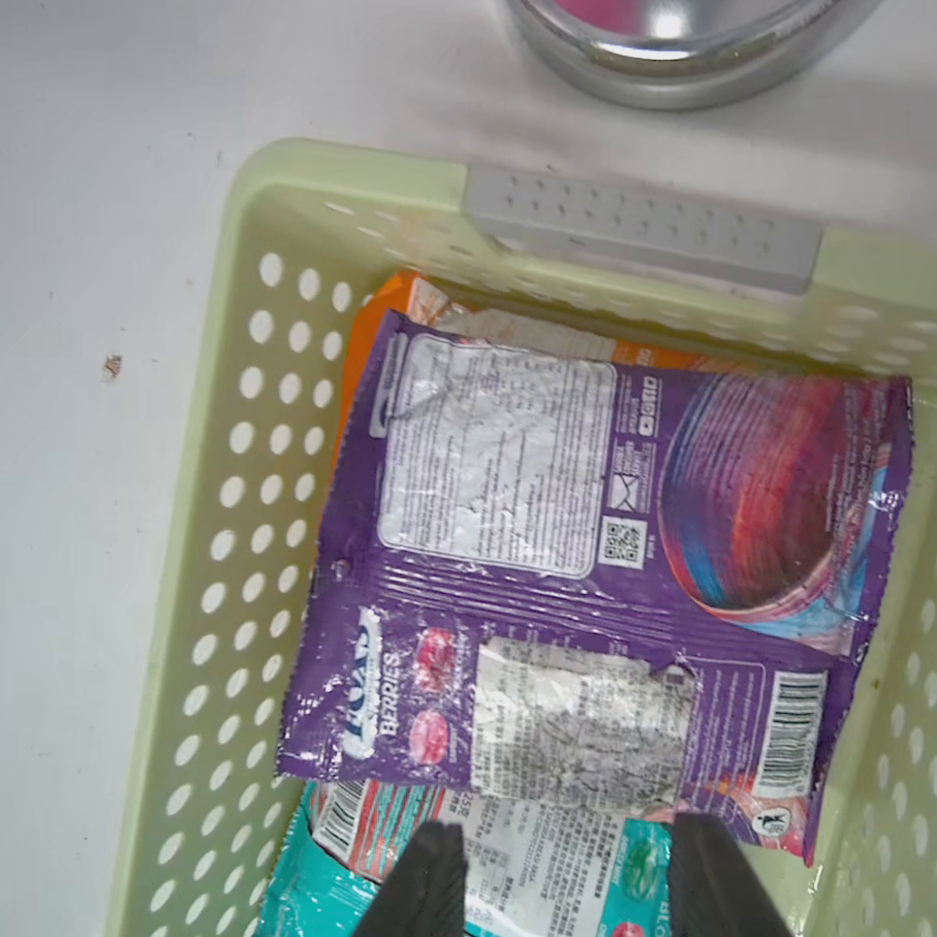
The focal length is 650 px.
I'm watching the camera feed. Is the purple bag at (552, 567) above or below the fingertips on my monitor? above
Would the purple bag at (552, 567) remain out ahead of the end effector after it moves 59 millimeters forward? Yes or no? yes
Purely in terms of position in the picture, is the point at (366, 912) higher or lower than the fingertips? lower
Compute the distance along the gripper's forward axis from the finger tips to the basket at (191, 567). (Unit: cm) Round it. 9
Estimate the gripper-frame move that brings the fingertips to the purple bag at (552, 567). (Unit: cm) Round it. 1 right, 2 down, 10 forward
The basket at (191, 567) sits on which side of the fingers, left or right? left
